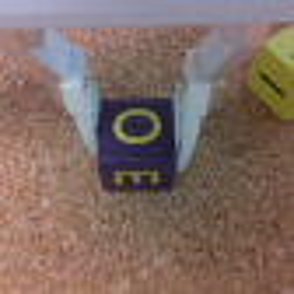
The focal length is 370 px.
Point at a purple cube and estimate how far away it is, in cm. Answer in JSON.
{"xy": [138, 152], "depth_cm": 16.4}
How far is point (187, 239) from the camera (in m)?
0.176
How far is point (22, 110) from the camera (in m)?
0.209
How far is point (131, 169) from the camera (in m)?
0.170
